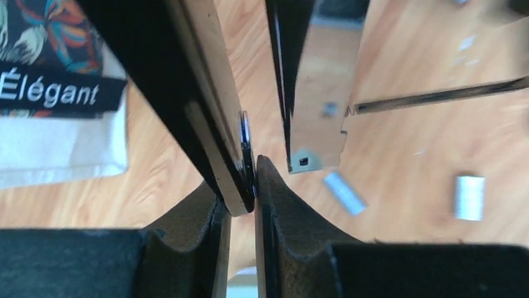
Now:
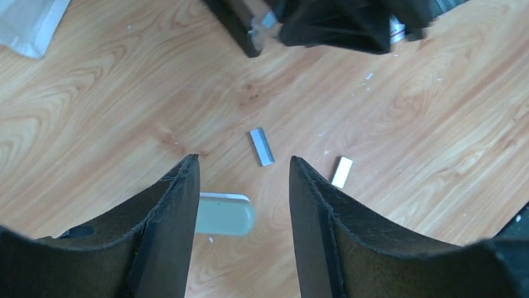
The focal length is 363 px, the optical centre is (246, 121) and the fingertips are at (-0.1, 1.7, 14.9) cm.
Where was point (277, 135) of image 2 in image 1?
[358, 173]
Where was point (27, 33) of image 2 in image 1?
[104, 158]
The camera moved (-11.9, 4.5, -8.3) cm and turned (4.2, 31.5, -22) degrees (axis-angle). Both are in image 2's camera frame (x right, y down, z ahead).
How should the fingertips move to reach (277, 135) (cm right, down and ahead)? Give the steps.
In image 1: (358, 173)
Lens distortion: small
With the camera's turn undone = (358, 173) rotated by (-4.2, -31.5, 22) degrees = (124, 200)
Disparity in x = 124 - 277 = -153 px
Pixels from centre = 124 - 246 = -122 px
Depth = (focal length × move right - pixels from centre × move ahead) / disparity = (363 × (-11.9) - (-122) × (-8.3)) / (-153) = (-4319.7 - 1012.6) / (-153) = -5332.3 / (-153) = 34.9 cm
Right of the camera = (x - centre x) × depth / focal length = (277 - 246) × 34.9 / 363 = 3.0 cm
Down from the camera = (y - centre y) × depth / focal length = (135 - 121) × 34.9 / 363 = 1.3 cm
From the fingertips = (right, down, depth) - fingertips = (3.0, 1.3, 34.9) - (-0.1, 1.7, 14.9) = (3.1, -0.4, 20.0) cm
Between the fingers? no
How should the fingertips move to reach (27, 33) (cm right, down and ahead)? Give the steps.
In image 1: (104, 158)
Lens distortion: small
With the camera's turn undone = (104, 158) rotated by (-4.2, -31.5, 22) degrees = (-243, 72)
Disparity in x = -243 - 27 = -270 px
Pixels from centre = -243 - 246 = -489 px
Depth = (focal length × move right - pixels from centre × move ahead) / disparity = (363 × (-11.9) - (-489) × (-8.3)) / (-270) = (-4319.7 - 4058.7) / (-270) = -8378.4 / (-270) = 31.0 cm
Right of the camera ≈ -19.0 cm
Down from the camera ≈ -7.6 cm
From the fingertips = (right, down, depth) - fingertips = (-19.0, -7.6, 31.0) - (-0.1, 1.7, 14.9) = (-18.9, -9.3, 16.1) cm
Between the fingers? no
